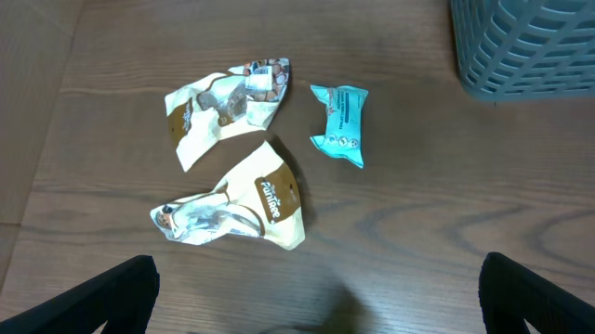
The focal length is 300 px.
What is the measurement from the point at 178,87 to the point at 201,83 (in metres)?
0.051

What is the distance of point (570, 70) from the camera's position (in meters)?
0.320

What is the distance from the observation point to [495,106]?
0.420 metres

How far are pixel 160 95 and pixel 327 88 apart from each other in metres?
0.305

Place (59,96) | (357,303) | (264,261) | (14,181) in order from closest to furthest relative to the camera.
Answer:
1. (357,303)
2. (264,261)
3. (14,181)
4. (59,96)

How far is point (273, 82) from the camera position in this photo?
0.465 metres

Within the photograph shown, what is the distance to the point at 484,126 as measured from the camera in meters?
0.417

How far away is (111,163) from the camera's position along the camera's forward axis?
0.519 meters

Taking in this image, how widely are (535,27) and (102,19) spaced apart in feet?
2.374

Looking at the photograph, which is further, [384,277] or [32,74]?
[32,74]

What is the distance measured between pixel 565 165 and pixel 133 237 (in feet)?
2.051

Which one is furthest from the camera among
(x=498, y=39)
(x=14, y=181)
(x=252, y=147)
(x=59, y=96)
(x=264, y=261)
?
(x=59, y=96)

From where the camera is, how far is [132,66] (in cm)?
56.3

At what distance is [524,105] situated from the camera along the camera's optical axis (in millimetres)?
413

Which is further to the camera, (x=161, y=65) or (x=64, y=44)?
(x=64, y=44)

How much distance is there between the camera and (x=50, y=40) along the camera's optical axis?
0.572m

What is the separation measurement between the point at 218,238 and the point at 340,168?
0.685ft

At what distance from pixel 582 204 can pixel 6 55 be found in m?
0.892

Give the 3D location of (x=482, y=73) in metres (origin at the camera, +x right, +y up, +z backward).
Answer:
(0.216, 0.111, -0.354)

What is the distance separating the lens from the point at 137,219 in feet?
1.586

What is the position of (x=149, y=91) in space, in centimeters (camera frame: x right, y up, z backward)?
(-27.2, 13.7, -54.1)

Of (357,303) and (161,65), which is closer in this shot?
(357,303)

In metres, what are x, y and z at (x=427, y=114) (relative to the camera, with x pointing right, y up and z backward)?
(0.184, 0.076, -0.436)
